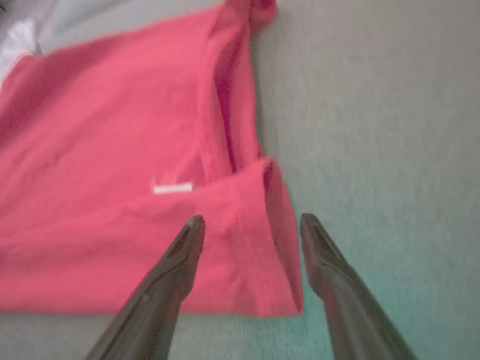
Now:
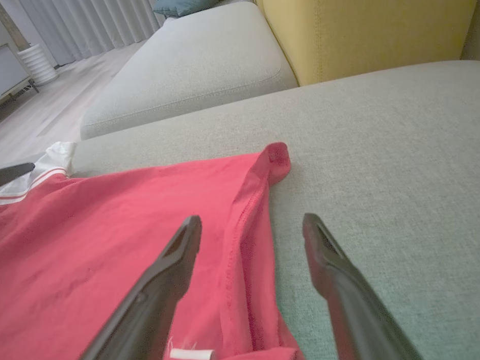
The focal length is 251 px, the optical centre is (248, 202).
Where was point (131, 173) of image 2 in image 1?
[100, 41]
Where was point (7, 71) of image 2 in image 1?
out of view
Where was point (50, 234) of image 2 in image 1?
[29, 115]
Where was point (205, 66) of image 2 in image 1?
out of view
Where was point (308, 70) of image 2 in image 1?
out of view
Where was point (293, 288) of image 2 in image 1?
[276, 128]
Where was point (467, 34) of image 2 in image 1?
out of view
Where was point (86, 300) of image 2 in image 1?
[73, 165]
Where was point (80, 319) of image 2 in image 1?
[70, 182]
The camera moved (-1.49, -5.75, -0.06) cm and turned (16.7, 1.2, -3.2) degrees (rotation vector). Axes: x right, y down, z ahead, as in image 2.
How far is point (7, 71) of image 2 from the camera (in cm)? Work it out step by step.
Same point in image 1: out of view, so can't triangulate
Estimated depth ≈ 223.5 cm
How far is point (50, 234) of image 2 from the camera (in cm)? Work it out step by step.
Same point in image 1: (29, 115)
Lens distortion: too large to triangulate
Estimated depth ≈ 25.0 cm
